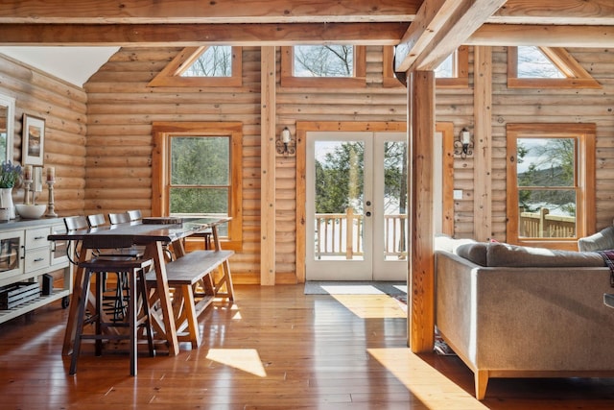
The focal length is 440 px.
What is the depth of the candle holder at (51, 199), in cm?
451.6
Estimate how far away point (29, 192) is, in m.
4.45
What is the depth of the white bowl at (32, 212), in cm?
418.4
